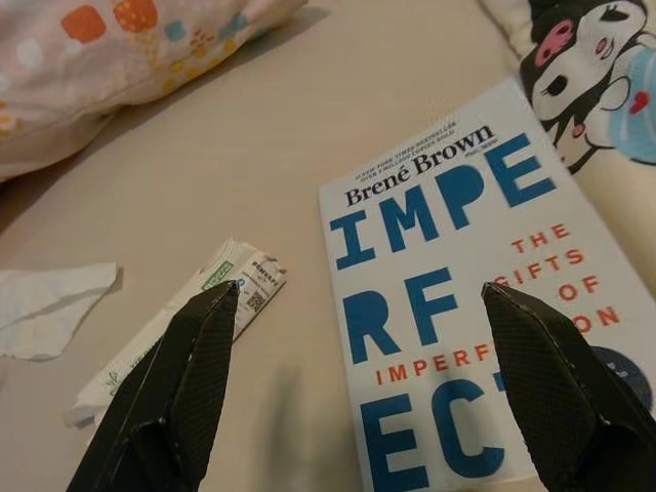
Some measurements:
<question>Which of these is closer to the viewer: pixel <230, 24> or pixel <395, 338>?</question>
<answer>Pixel <395, 338>.</answer>
<question>Tell me which of pixel <352, 221> and pixel <437, 290> is more distant from the lens.</question>
<answer>Pixel <352, 221>.</answer>
<question>Which object, pixel <193, 163> or the white book near <465, 298>, has more distance to the camera?</question>
<answer>Pixel <193, 163>.</answer>
<question>Judging from the image, how far is pixel <141, 441> from the white book near <465, 298>?</question>
<answer>About 0.173 m.</answer>
<question>Which sits closer to the camera, pixel <452, 186> or pixel <141, 441>, in this frame?</question>
<answer>Pixel <141, 441>.</answer>
<question>Can you measure pixel <352, 221> to pixel <193, 163>?</question>
<answer>About 0.162 m.</answer>
